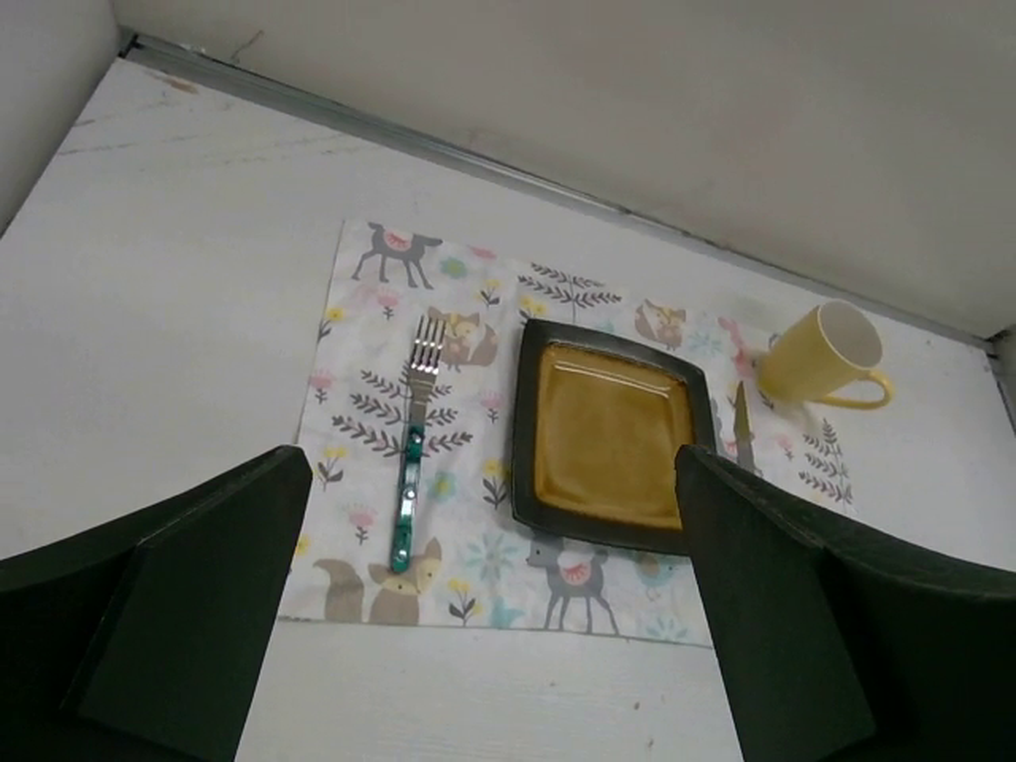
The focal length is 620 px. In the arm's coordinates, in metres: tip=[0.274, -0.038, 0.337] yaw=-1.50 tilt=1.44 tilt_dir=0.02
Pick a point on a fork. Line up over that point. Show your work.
Fork: at (429, 342)
Going straight down, the gripper lands at: (332, 650)
Error right in the picture ≈ 0.045 m
Error up in the picture ≈ 0.252 m
Picture right, in the arm's axes = (cos(yaw), sin(yaw)) = (cos(-1.50), sin(-1.50)) = (0.071, -0.997)
Picture up, in the arm's axes = (-sin(yaw), cos(yaw)) = (0.997, 0.071)
Move = error right × picture right + error up × picture up = 0.045 × (0.071, -0.997) + 0.252 × (0.997, 0.071) = (0.254, -0.027) m
New position = tip + move = (0.274, -0.038) + (0.254, -0.027) = (0.528, -0.065) m
Distance to move = √(0.254² + (-0.027)²) = 0.255 m
Lined up before moving (within 0.02 m)? 0.255 ≥ 0.02, so no
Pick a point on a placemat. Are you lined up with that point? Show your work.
Placemat: at (473, 575)
Going straight down, the gripper lands at: (332, 650)
Error right in the picture ≈ 0.095 m
Error up in the picture ≈ 0.057 m
Picture right, in the arm's axes = (cos(yaw), sin(yaw)) = (cos(-1.50), sin(-1.50)) = (0.071, -0.997)
Picture up, in the arm's axes = (-sin(yaw), cos(yaw)) = (0.997, 0.071)
Move = error right × picture right + error up × picture up = 0.095 × (0.071, -0.997) + 0.057 × (0.997, 0.071) = (0.064, -0.091) m
New position = tip + move = (0.274, -0.038) + (0.064, -0.091) = (0.338, -0.129) m
Distance to move = √(0.064² + (-0.091)²) = 0.111 m
Lined up (within 0.02 m)? 0.111 ≥ 0.02, so no
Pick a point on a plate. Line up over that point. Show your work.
Plate: at (608, 405)
Going straight down, the gripper lands at: (332, 650)
Error right in the picture ≈ 0.216 m
Error up in the picture ≈ 0.220 m
Picture right, in the arm's axes = (cos(yaw), sin(yaw)) = (cos(-1.50), sin(-1.50)) = (0.071, -0.997)
Picture up, in the arm's axes = (-sin(yaw), cos(yaw)) = (0.997, 0.071)
Move = error right × picture right + error up × picture up = 0.216 × (0.071, -0.997) + 0.220 × (0.997, 0.071) = (0.235, -0.200) m
New position = tip + move = (0.274, -0.038) + (0.235, -0.200) = (0.509, -0.238) m
Distance to move = √(0.235² + (-0.200)²) = 0.309 m
Lined up before moving (within 0.02 m)? 0.309 ≥ 0.02, so no
